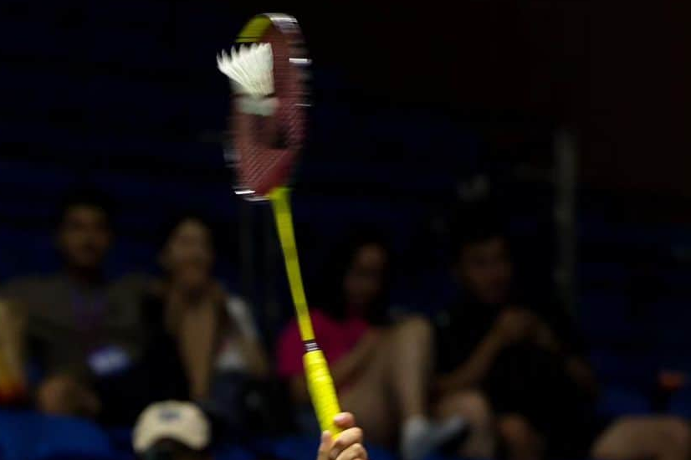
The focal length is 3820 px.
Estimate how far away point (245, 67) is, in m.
5.609
